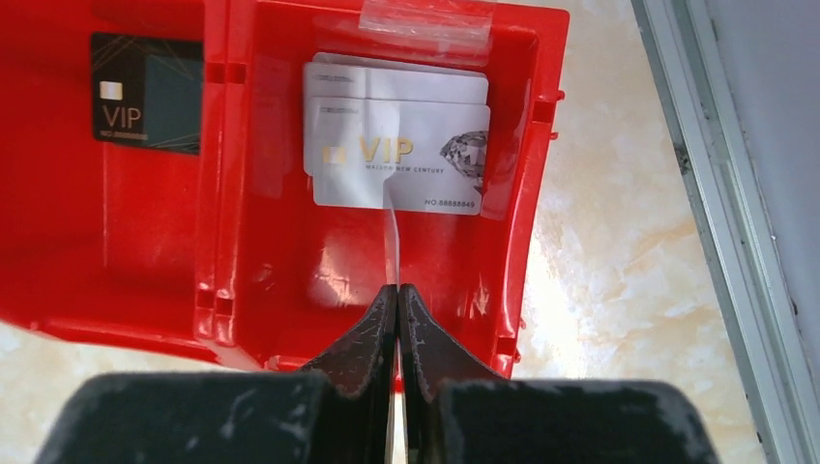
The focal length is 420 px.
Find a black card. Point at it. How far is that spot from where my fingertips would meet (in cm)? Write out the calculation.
Where the fingertips would meet: at (399, 292), depth ≈ 14.9 cm
Black card: at (146, 70), depth ≈ 21.0 cm
Forward = object depth - fingertip depth = 21.0 - 14.9 = 6.1 cm
Right of the fingertips ≈ -13.0 cm
Down from the fingertips ≈ -10.4 cm
Total distance = √(forward² + right² + down²) = √(6.1² + (-13.0)² + (-10.4)²) = 17.7 cm
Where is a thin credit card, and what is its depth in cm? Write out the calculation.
Pixel: (399, 150)
Edges: (393, 207), (399, 102)
Size in the image = √((399 - 393)² + (207 - 102)²) = 105 px
Actual size ≈ 5.1 cm
Distance = focal length · actual size / size in the image = 420 · 5.1 / 105 = 20.4 cm
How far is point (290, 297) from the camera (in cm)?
23.2
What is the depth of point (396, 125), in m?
0.204
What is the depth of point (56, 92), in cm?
20.2
